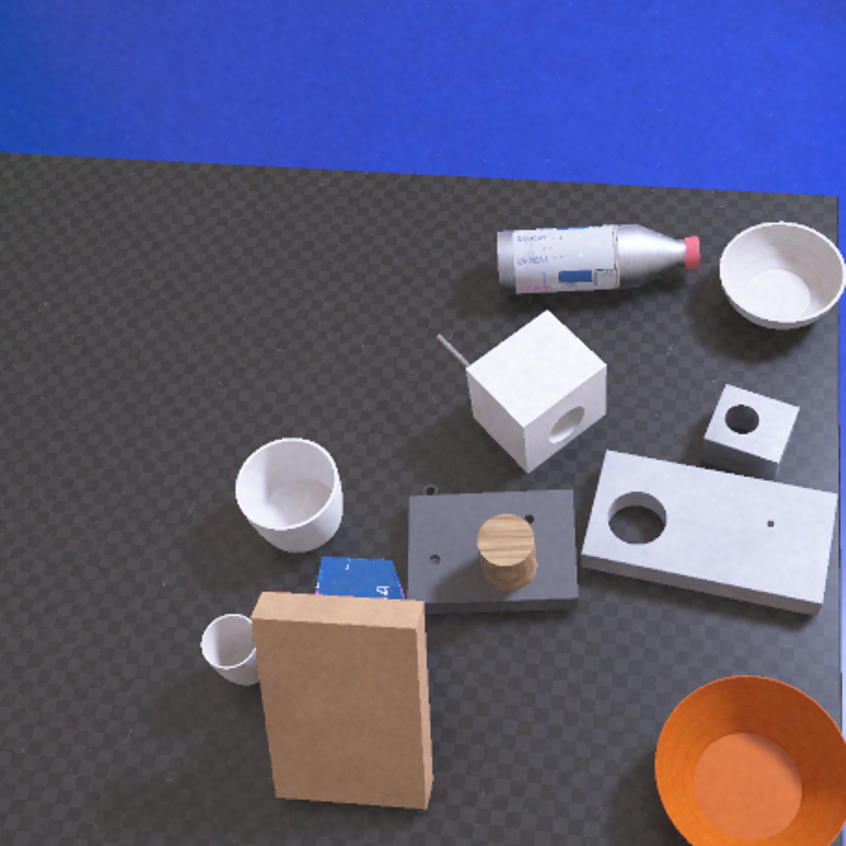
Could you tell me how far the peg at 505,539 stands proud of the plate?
~5.2 cm
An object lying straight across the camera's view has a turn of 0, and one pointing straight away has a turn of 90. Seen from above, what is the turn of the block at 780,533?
~16 degrees
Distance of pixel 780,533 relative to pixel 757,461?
~6.7 cm
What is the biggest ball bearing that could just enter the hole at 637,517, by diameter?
~5.0 cm
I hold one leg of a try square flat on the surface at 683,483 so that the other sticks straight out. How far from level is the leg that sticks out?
~90 degrees
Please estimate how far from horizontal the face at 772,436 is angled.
~0 degrees
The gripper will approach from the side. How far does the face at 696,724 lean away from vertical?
~36 degrees
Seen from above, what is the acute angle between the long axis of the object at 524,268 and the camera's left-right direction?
~1 degree
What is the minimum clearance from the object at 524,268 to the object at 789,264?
~2.0 cm
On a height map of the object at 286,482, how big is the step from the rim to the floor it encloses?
~5.9 cm
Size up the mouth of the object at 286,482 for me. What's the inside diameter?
~8.2 cm
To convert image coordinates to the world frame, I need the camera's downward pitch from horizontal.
~59 degrees
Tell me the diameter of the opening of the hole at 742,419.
~3.0 cm
